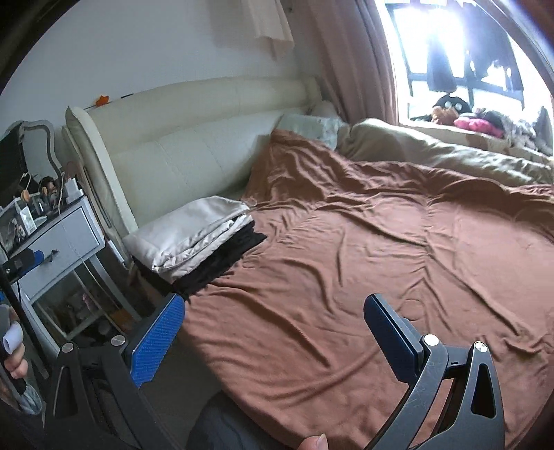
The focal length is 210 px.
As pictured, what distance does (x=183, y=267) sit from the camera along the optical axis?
1.329 ft

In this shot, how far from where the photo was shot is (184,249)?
1.412 feet

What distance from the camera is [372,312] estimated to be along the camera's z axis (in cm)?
10.0

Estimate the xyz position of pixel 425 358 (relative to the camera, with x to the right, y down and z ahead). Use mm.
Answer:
(56, 47, 58)

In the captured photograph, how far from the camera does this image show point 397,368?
0.069 m

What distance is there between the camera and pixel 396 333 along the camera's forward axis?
7.5 cm

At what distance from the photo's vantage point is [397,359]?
0.231 ft

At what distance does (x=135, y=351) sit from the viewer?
0.201 feet

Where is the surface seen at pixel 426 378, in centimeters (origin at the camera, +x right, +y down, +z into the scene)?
(4.8, 4.6, 4.5)

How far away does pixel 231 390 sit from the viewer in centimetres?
22.4

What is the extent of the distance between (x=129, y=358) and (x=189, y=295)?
38.4cm

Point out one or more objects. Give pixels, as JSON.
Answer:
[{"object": "brown bedspread", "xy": [381, 249]}, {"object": "white nightstand", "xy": [59, 242]}]
